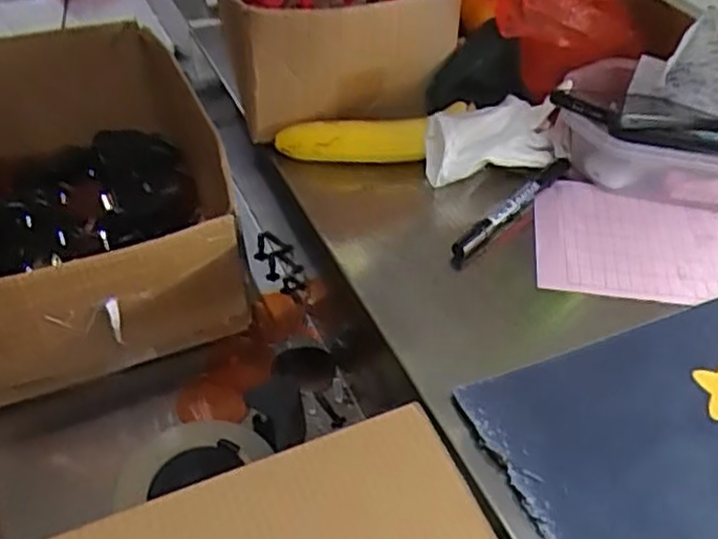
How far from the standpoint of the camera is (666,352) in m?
0.52

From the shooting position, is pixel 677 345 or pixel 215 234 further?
pixel 215 234

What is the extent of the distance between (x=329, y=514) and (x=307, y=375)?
0.26 meters

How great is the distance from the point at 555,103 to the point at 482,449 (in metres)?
0.33

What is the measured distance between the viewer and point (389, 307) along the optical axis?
0.57 meters

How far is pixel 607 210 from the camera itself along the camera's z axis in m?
0.64

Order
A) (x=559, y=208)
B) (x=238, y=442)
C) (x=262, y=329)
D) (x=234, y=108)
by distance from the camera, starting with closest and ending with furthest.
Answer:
(x=238, y=442) < (x=559, y=208) < (x=262, y=329) < (x=234, y=108)

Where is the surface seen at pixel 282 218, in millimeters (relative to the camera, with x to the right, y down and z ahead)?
(-88, -59, 850)

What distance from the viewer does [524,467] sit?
0.45 meters

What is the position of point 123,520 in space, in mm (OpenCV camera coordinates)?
(-138, 148, 435)

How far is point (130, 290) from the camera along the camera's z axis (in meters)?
0.61

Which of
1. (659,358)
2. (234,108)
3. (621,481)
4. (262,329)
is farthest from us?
(234,108)

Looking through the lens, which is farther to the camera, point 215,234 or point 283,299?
point 283,299

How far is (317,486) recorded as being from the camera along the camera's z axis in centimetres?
44.8

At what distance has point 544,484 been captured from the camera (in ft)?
1.46

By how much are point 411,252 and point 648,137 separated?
0.707 feet

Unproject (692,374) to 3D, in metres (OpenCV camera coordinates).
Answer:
(0.237, 0.075, 0.506)

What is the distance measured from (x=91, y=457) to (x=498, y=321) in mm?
366

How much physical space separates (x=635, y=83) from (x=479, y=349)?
31.1cm

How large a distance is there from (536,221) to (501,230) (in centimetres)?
3.5

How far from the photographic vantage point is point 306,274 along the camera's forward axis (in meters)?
0.77

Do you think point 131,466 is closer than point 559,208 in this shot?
Yes

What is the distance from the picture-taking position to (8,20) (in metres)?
1.10
